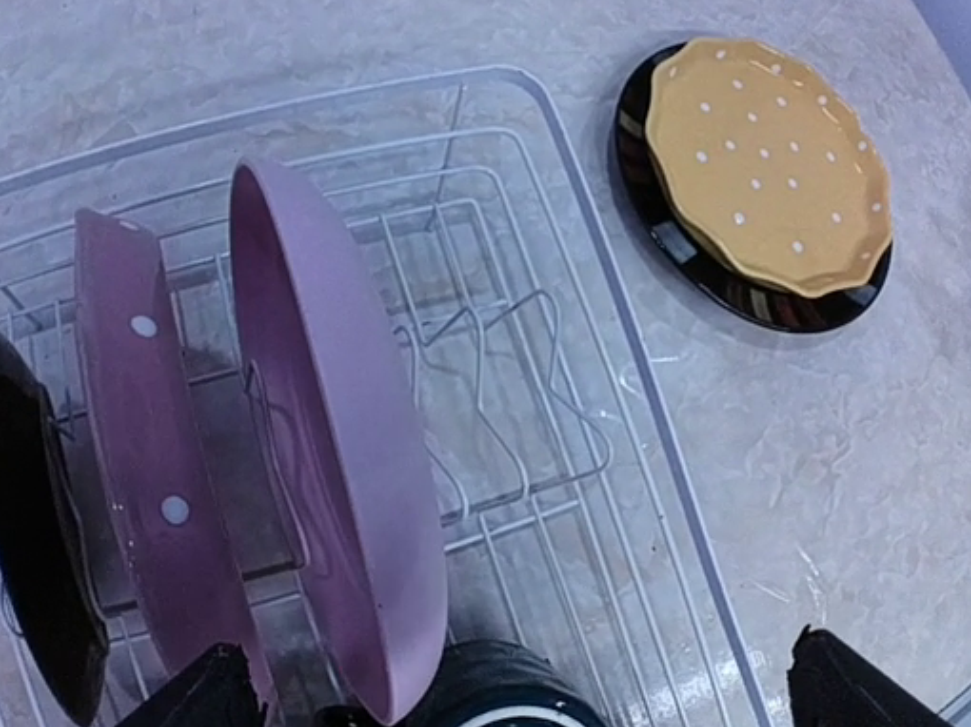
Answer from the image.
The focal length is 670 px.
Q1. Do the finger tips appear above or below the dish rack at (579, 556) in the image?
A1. The finger tips appear below the dish rack at (579, 556) in the image.

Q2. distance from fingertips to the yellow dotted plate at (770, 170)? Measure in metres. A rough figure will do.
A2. 0.40 m in a straight line.

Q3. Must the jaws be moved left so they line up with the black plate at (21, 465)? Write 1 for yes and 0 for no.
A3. 1

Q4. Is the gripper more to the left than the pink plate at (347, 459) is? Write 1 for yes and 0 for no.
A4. 0

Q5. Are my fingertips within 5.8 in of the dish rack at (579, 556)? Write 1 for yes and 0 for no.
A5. 0

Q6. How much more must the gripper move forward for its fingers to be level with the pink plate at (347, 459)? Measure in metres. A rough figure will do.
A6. Approx. 0.05 m.

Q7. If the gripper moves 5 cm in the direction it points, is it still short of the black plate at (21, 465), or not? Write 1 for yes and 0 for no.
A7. 1

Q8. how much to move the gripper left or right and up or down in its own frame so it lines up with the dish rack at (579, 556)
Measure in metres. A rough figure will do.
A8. Move the gripper 0.04 m right and 0.16 m down.

